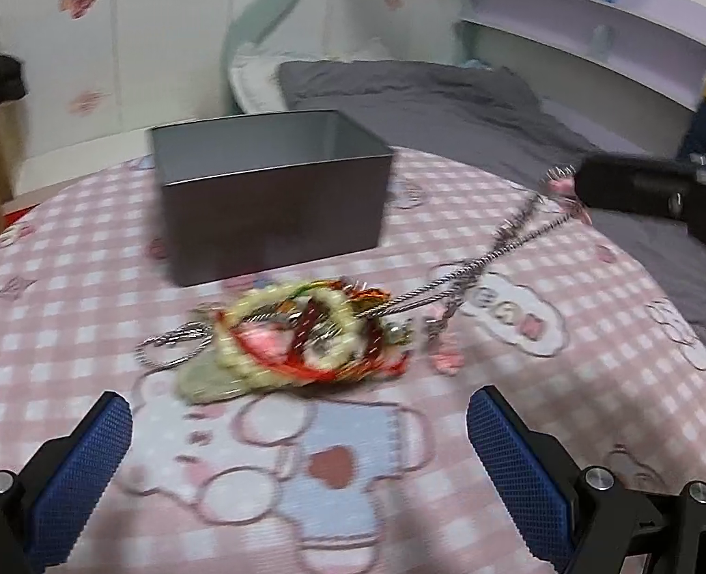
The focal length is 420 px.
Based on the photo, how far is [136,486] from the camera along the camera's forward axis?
0.138 m

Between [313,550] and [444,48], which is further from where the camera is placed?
[444,48]

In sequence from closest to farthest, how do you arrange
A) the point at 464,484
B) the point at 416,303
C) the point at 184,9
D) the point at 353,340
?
1. the point at 464,484
2. the point at 353,340
3. the point at 416,303
4. the point at 184,9

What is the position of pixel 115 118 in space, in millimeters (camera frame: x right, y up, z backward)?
(-775, 561, -1158)

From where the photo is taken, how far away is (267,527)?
13.7cm

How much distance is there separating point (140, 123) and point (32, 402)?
1355mm

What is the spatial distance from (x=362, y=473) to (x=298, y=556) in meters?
0.044

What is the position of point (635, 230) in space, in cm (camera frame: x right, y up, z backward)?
(64.6, 11.9, -79.7)

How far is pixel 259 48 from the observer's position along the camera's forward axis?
50.72 inches

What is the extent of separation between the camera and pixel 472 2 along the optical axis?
1619 mm

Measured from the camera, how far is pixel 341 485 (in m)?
0.156

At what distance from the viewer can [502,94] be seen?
1.438 meters

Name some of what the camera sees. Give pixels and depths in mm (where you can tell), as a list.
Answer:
- open grey tin [270,194]: 219 mm
- pink checked table [37,324]: 187 mm
- silver chain [491,255]
- small pink charm [446,361]: 214 mm

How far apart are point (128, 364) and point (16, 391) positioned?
0.207 ft

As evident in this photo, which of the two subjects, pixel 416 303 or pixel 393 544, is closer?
pixel 393 544

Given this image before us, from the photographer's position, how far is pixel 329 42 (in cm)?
143.1

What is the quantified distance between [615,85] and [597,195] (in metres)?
1.626

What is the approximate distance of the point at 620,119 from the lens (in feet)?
4.205
